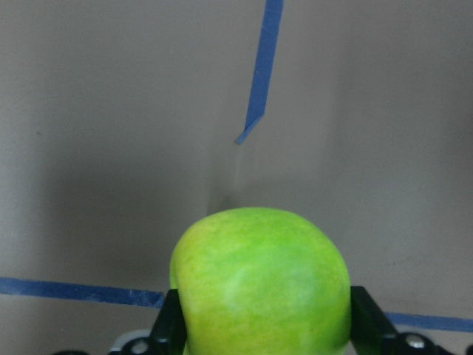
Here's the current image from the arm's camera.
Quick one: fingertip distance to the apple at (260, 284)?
25 mm
